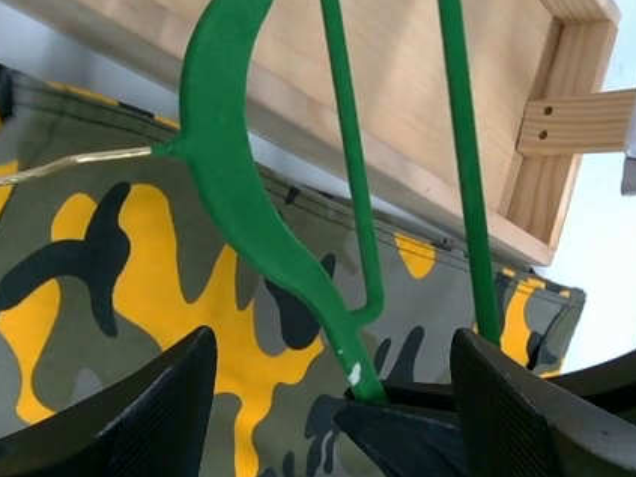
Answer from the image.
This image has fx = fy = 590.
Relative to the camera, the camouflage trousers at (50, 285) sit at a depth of 252 mm.
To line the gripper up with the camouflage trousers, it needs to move 122 mm to the left.
